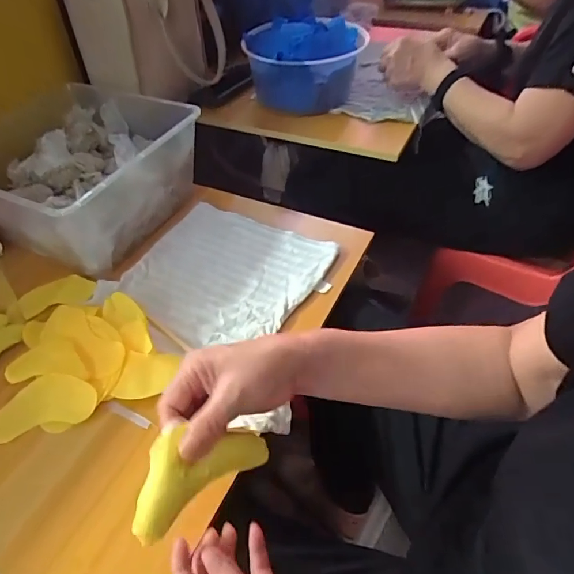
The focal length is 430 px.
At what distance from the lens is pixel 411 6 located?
138.4 centimetres

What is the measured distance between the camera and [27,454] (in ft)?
1.391

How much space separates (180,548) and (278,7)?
44.53 inches

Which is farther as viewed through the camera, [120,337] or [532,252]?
[532,252]

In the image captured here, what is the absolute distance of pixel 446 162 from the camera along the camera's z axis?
0.859 meters

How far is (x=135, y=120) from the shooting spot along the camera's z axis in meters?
0.715

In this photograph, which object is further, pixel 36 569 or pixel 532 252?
pixel 532 252

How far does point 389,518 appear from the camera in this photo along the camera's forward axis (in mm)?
526

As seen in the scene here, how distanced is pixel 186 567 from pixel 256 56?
777 mm

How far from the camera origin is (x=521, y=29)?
134.1 cm

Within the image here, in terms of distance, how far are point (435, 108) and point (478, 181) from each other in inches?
6.25

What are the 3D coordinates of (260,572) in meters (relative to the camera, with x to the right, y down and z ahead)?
(-0.024, 0.245, 0.350)

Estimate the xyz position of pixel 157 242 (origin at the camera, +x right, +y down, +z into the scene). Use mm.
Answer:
(-203, -67, 647)

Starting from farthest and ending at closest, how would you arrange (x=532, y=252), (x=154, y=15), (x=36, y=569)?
(x=532, y=252) > (x=154, y=15) > (x=36, y=569)

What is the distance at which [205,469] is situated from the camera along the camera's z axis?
10.92 inches

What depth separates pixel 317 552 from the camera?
1.387 feet

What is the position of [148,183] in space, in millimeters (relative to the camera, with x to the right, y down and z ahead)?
(-208, -152, 627)

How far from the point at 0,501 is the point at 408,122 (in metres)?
0.827

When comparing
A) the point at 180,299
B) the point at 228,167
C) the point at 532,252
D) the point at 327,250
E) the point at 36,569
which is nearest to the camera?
the point at 36,569

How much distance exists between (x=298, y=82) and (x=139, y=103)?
274 mm

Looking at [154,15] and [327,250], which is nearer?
[327,250]

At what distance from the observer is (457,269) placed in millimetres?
941

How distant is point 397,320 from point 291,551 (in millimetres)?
952
